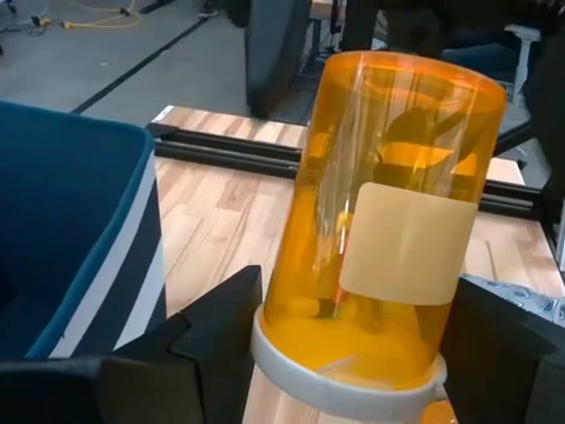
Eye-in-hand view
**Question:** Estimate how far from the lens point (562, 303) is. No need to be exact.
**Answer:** About 14in.

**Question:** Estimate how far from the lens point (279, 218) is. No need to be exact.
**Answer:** About 24in.

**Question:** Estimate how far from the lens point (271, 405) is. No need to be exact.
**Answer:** About 16in.

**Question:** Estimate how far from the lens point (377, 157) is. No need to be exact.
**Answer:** About 3in.

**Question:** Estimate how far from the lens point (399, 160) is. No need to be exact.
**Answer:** About 3in.

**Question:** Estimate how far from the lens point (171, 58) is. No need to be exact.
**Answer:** About 126in.

